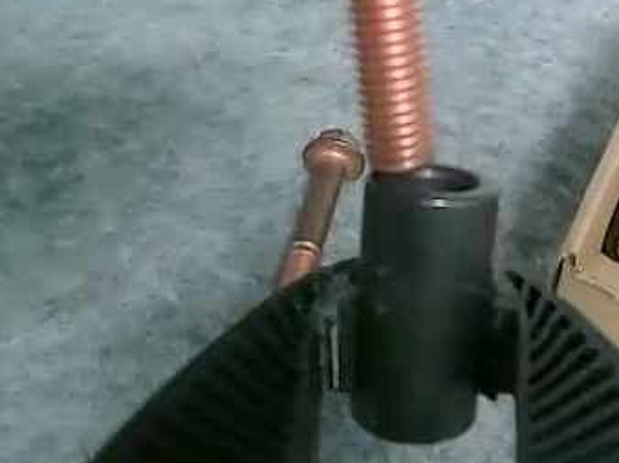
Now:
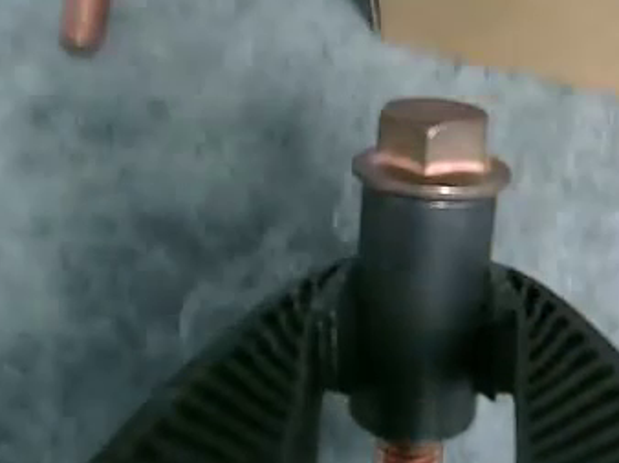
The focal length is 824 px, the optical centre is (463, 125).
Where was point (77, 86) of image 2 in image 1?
hidden
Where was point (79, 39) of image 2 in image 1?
hidden
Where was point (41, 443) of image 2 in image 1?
out of view
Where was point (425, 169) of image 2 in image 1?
moved
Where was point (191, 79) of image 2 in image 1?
hidden
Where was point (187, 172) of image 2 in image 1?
out of view
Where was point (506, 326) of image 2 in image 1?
on the gripper
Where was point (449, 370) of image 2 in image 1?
on the gripper
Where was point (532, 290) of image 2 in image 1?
on the gripper
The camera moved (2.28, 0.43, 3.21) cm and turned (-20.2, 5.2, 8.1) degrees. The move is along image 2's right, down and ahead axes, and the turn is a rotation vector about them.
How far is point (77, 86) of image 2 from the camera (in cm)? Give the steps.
Match in image 1: hidden, so can't triangulate
Estimated depth ≈ 19.8 cm
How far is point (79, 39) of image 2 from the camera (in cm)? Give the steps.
Match in image 1: hidden, so can't triangulate
Estimated depth ≈ 20.0 cm
